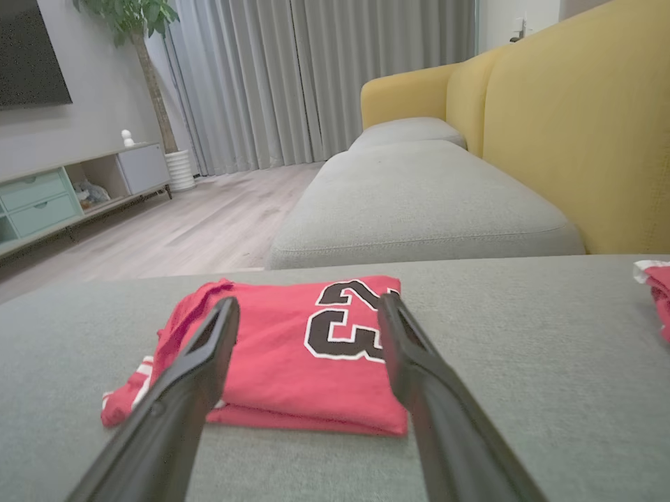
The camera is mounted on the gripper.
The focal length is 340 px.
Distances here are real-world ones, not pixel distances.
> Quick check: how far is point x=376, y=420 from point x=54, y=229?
2378 mm
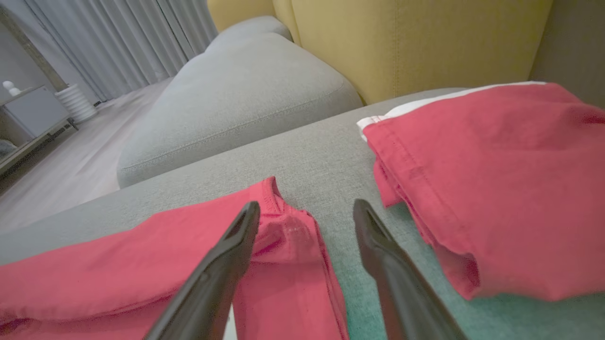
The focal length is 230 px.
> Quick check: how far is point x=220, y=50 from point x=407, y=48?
935 mm
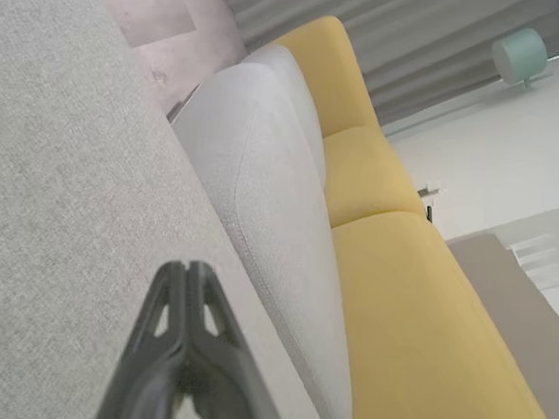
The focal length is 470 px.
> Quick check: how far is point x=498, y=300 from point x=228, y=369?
1713 mm
